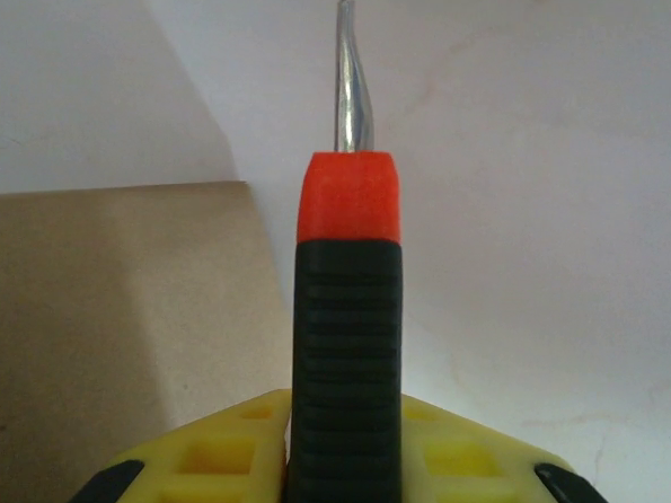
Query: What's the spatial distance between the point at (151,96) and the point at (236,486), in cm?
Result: roughly 17.5 cm
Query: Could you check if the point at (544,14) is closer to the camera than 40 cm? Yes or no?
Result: yes
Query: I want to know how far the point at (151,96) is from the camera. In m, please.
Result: About 0.188 m from the camera.
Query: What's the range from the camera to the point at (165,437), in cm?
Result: 7.0 cm, roughly.
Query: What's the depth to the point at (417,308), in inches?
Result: It's about 7.6 in away.
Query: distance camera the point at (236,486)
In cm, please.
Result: Somewhere near 5.9 cm.
